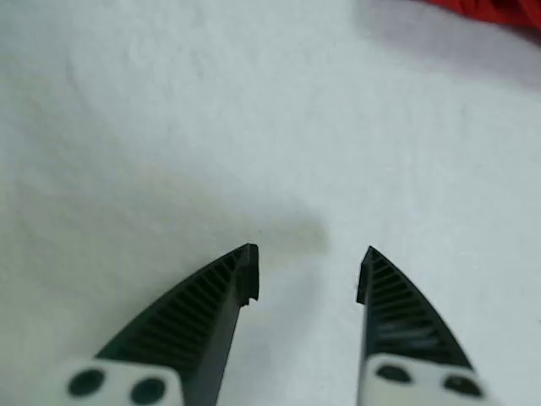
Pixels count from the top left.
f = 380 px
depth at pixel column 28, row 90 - 131 millimetres
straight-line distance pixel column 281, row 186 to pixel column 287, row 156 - 12 millimetres
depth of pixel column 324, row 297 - 144 millimetres
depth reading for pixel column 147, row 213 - 136 millimetres
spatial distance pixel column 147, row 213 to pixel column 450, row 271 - 118 millimetres
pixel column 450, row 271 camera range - 152 millimetres
